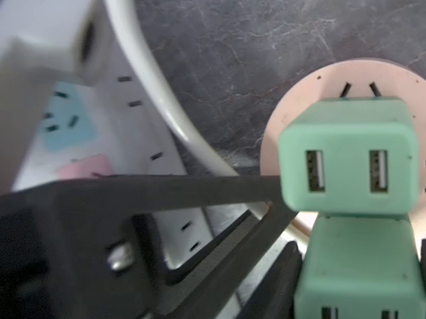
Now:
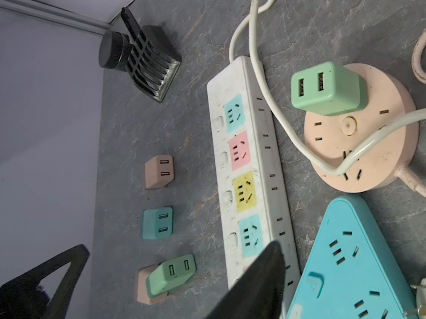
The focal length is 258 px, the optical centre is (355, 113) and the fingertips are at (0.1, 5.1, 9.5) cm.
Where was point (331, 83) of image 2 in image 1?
[412, 187]
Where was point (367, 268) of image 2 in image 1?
out of view
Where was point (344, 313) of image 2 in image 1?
out of view
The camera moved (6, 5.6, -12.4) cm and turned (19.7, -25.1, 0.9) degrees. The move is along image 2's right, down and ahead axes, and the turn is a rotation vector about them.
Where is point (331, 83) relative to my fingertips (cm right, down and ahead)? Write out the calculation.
In image 1: (412, 187)
Lens distortion: small
With the camera's turn undone = (412, 187) rotated by (-19.7, 25.1, -0.9) degrees = (589, 336)
Shift in x = 589 − 331 = 258 px
Pixels from centre = 589 − 355 = 234 px
Depth = (focal length × move right − pixels from centre × move ahead) ÷ shift = (258 × 6 − 234 × (-12.4)) ÷ 258 = (1548 − (-2901.6)) ÷ 258 = 4449.6 ÷ 258 = 17.2 cm
Right of the camera ≈ -1.6 cm
Down from the camera ≈ -1.8 cm
From the fingertips = (right, down, depth) − fingertips = (-1.6, -1.8, 17.2) − (0.1, 5.1, 9.5) = (-1.7, -6.9, 7.7) cm
Between the fingers? no
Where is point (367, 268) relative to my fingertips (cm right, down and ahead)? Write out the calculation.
In image 1: out of view, so can't triangulate
Depth ≈ 19.1 cm
Right of the camera ≈ 0.9 cm
Down from the camera ≈ 10.8 cm
From the fingertips = (right, down, depth) − fingertips = (0.9, 10.8, 19.1) − (0.1, 5.1, 9.5) = (0.8, 5.7, 9.6) cm
Between the fingers? no
